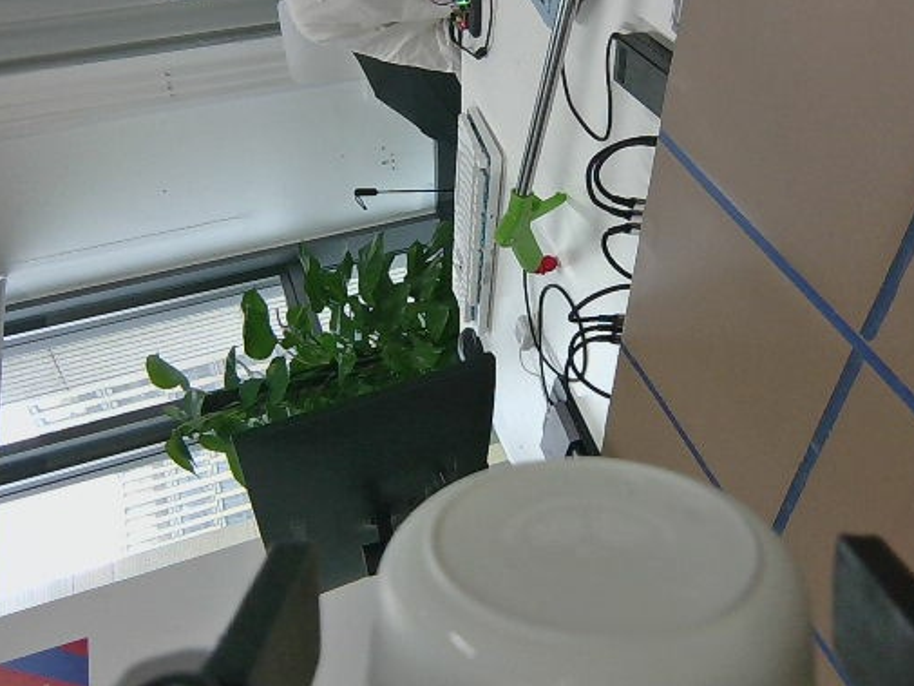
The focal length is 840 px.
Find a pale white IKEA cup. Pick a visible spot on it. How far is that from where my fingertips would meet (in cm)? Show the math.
Where the fingertips would meet: at (568, 556), depth ≈ 16.0 cm
Pale white IKEA cup: at (581, 571), depth ≈ 11.3 cm
Ahead = object depth − fingertip depth = 11.3 − 16.0 = -4.7 cm
Right of the fingertips ≈ -0.2 cm
Down from the fingertips ≈ -1.5 cm
Total distance = √(ahead² + right² + down²) = √((-4.7)² + (-0.2)² + (-1.5)²) = 4.9 cm
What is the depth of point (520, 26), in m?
1.063
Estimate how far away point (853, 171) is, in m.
0.466
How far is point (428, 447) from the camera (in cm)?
108.4
